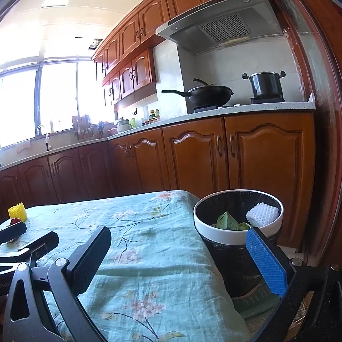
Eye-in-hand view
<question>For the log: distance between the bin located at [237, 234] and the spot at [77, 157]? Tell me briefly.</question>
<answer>Approximately 167.3 centimeters.</answer>
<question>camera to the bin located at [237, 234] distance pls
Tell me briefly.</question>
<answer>That's 23.5 centimeters.</answer>
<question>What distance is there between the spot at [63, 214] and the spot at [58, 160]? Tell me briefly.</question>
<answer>117.2 centimeters or so.</answer>
